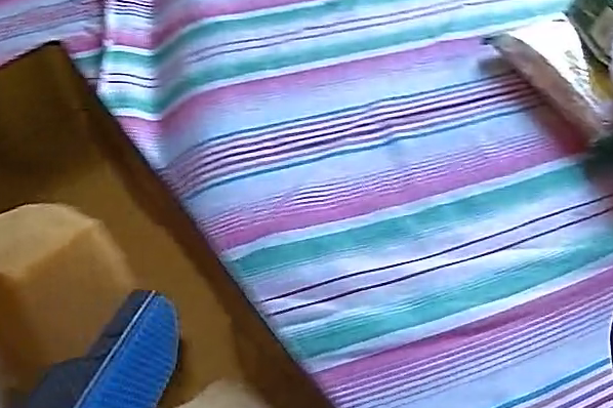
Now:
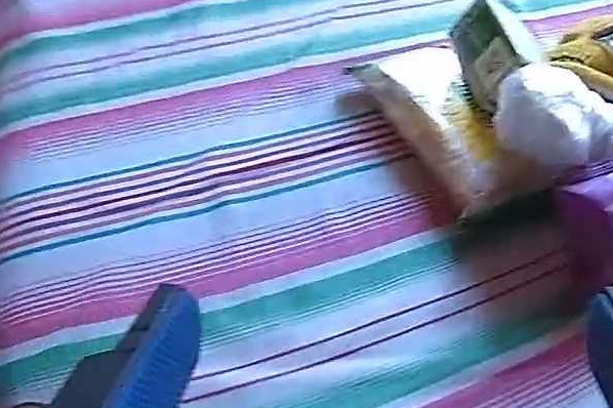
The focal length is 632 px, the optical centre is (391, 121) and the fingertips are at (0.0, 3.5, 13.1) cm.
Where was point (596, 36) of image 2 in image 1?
out of view
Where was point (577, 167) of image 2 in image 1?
out of view
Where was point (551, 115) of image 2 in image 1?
out of view
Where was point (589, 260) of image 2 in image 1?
out of view
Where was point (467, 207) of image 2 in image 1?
[596, 135]
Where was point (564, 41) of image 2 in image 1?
out of view
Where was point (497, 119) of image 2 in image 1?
out of view
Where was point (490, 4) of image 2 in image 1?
out of view
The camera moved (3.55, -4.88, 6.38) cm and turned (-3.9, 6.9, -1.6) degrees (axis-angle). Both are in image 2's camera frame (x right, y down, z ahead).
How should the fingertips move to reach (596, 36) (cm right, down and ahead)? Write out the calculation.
Match in image 1: out of view, so can't triangulate
Depth by eye ≈ 31.7 cm
Right of the camera ≈ 10.7 cm
Down from the camera ≈ -4.5 cm
From the fingertips = (right, down, depth) - fingertips = (10.7, -4.5, 31.7) - (0.0, 3.5, 13.1) = (10.7, -8.0, 18.6) cm
Between the fingers? no
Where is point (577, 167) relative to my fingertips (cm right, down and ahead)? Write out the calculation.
Match in image 1: out of view, so can't triangulate
Depth by eye ≈ 25.3 cm
Right of the camera ≈ 7.7 cm
Down from the camera ≈ 1.9 cm
From the fingertips = (right, down, depth) - fingertips = (7.7, 1.9, 25.3) - (0.0, 3.5, 13.1) = (7.7, -1.6, 12.2) cm
Between the fingers? no
